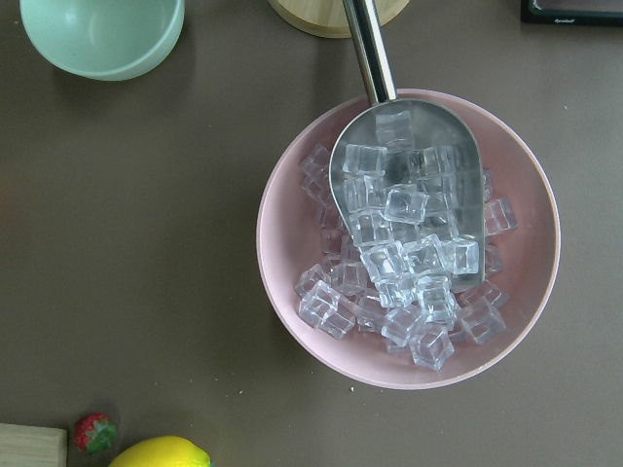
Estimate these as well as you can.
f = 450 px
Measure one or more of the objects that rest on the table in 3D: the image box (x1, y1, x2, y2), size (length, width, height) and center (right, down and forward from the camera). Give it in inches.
1. red strawberry: [74, 413, 117, 453]; [1.2, 1.1, 1.1]; [-7.3, 6.7, 15.5] in

